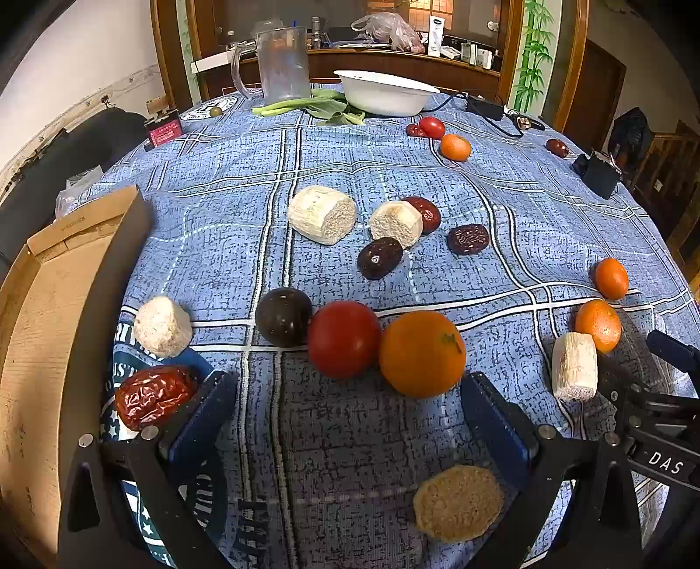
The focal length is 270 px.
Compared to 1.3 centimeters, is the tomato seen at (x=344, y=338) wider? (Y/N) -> Y.
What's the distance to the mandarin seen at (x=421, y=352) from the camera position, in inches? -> 3.6 inches.
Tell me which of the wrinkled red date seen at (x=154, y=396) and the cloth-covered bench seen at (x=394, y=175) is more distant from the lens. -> The cloth-covered bench.
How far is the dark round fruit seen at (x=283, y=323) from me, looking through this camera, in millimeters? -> 111 millimeters.
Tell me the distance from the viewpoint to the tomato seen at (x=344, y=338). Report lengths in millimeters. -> 98 millimeters.
